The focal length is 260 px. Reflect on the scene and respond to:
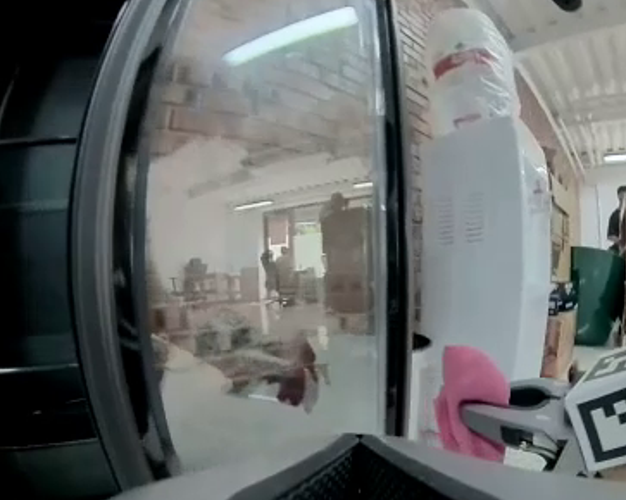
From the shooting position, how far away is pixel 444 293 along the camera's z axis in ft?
2.008

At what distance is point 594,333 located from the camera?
3.665 feet

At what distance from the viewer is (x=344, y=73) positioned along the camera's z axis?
0.365 metres

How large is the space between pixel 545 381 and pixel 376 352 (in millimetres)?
228

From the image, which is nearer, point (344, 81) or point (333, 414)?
point (333, 414)

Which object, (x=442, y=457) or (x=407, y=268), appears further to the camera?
(x=407, y=268)

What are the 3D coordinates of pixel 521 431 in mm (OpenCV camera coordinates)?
(176, 150, 142)

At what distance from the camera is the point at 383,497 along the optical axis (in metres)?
0.064

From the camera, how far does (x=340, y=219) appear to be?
0.346m

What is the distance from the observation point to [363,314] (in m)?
0.348

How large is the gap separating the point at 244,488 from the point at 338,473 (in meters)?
0.037

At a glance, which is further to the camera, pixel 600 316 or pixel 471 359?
pixel 600 316

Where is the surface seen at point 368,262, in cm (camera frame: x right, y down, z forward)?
(7.7, 1.7, 36.3)

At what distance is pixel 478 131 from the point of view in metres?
0.560

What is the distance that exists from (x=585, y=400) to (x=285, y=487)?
20.0 cm

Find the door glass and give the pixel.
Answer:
(264, 262)

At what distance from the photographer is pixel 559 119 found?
102.45 inches

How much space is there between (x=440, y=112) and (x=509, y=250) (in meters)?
0.456
